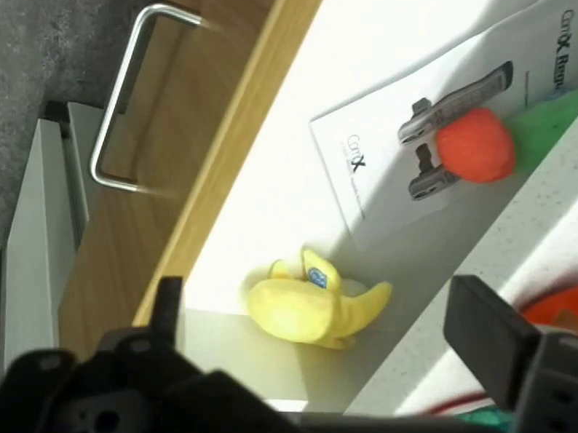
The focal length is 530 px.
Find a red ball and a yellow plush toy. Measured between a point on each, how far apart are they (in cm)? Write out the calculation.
Red ball: at (474, 145), depth ≈ 40.8 cm
Yellow plush toy: at (293, 311), depth ≈ 43.4 cm
Offset across the image ≈ 18.8 cm
Depth offset = 43.4 - 40.8 = 2.6 cm
Straight-line distance = sqrt(offset across the image^2 + depth offset^2) = sqrt(18.8^2 + 2.6^2) = 19.0 cm
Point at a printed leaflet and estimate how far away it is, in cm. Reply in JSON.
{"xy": [376, 176], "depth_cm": 43.4}
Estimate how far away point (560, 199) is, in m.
0.272
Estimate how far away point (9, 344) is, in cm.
81.3
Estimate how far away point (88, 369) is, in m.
0.117
